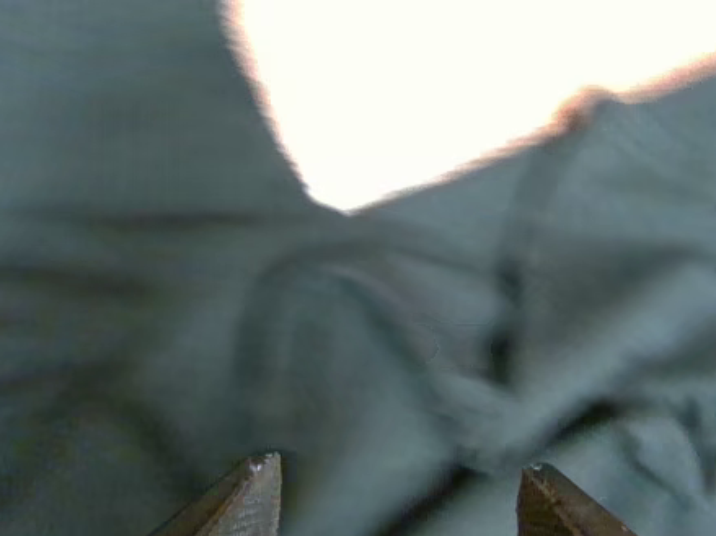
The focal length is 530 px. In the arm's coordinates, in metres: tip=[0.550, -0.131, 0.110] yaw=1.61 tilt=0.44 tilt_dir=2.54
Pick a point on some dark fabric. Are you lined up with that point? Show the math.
Dark fabric: pixel (623, 310)
Where the gripper would land: (322, 350)
Gap right in the image ≈ 0.135 m
Gap up in the image ≈ 0.012 m
Image right, in the arm's axes = (cos(yaw), sin(yaw)) = (cos(1.61), sin(1.61)) = (-0.039, 0.999)
Image up, in the arm's axes = (-sin(yaw), cos(yaw)) = (-0.999, -0.039)
Move = gap right * image right + gap up * image up = 0.135 * (-0.039, 0.999) + 0.012 * (-0.999, -0.039) = (-0.017, 0.134) m
Target = tip + move = (0.550, -0.131) + (-0.017, 0.134) = (0.533, 0.003) m
Length of the move = sqrt((-0.017)^2 + 0.134^2) = 0.135 m
Lined up (within 0.02 m)? 0.135 >= 0.02, so no
